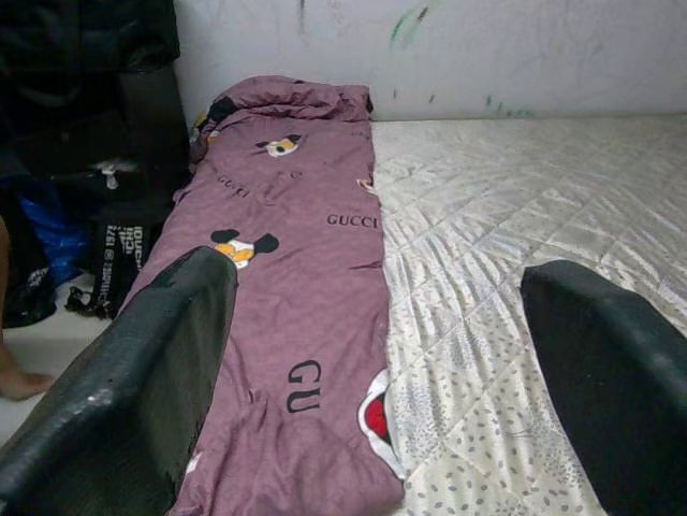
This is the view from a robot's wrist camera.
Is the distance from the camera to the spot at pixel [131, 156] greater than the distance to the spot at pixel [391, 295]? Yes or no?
Yes
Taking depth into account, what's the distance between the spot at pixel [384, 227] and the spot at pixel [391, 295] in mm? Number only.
206
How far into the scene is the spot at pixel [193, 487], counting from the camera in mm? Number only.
397
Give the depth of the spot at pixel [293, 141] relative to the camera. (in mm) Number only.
1179
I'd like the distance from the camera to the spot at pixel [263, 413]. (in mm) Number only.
484
